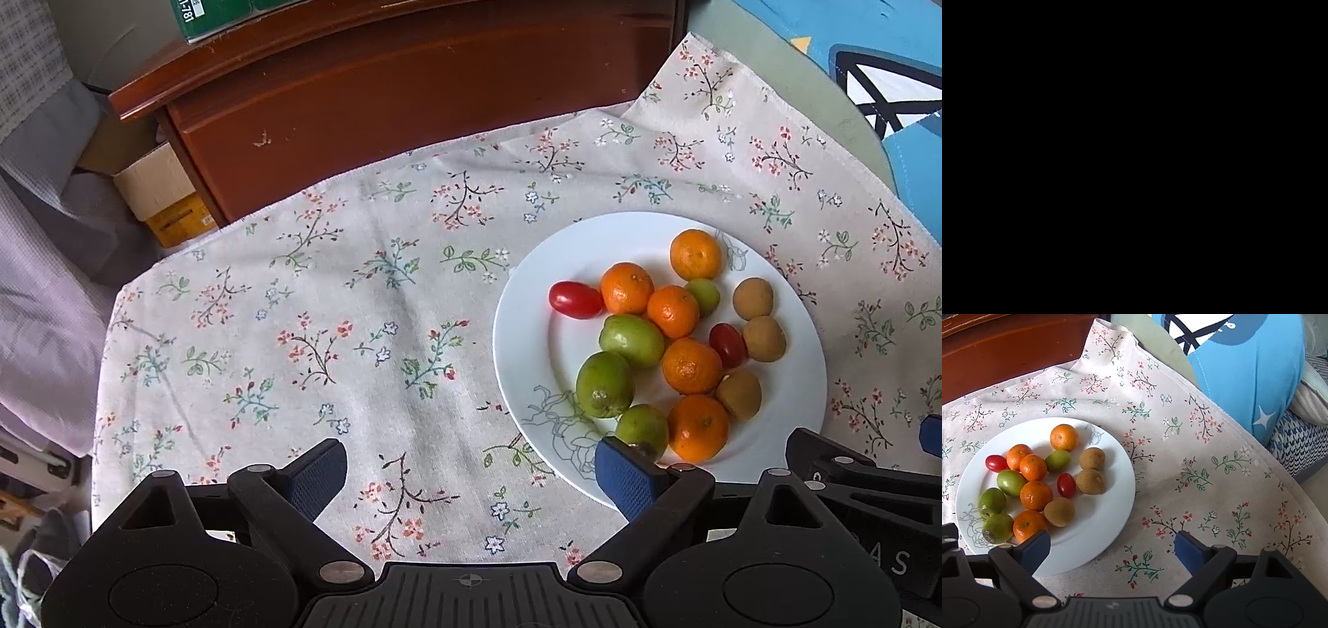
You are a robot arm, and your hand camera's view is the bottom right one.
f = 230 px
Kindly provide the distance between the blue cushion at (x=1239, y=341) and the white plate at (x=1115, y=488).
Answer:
19.0 centimeters
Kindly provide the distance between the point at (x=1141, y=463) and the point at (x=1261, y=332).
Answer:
19.9 centimeters
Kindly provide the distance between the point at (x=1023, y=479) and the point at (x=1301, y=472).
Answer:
61.5 centimeters
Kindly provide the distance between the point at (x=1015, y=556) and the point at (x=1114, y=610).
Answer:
5.5 centimeters
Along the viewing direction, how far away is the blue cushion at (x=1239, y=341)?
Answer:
16.6 centimeters
